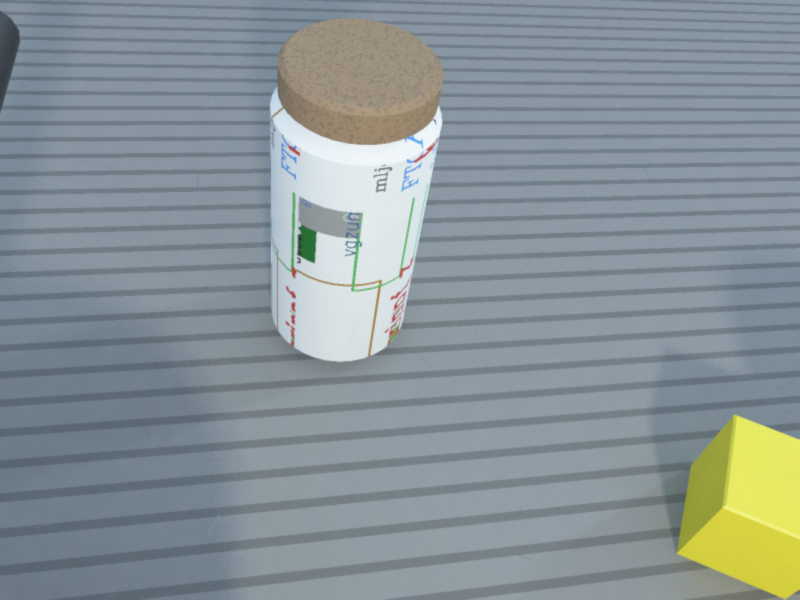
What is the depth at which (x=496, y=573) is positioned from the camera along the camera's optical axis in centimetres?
29.0

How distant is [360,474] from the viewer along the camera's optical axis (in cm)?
31.0

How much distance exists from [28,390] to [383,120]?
0.189 meters

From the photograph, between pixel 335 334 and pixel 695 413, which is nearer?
pixel 335 334

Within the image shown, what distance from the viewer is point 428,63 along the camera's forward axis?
26.1 centimetres

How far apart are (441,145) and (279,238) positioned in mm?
183

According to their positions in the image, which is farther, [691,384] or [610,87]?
[610,87]

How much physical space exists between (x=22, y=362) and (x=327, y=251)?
0.473ft

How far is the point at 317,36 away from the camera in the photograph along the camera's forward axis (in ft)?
0.865

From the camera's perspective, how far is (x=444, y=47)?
0.522 metres

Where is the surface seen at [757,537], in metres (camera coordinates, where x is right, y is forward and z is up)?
(0.128, 0.276, -0.085)

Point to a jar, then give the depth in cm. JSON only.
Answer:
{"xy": [349, 182], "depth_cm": 25.9}

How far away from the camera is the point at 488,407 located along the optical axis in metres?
0.338

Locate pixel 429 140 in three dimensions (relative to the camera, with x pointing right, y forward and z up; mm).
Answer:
(10, 265, 55)

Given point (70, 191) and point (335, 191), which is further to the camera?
point (70, 191)

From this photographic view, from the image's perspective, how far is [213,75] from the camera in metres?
0.470

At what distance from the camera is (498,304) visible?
37.8 cm

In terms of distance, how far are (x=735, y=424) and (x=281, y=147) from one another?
19.9 cm
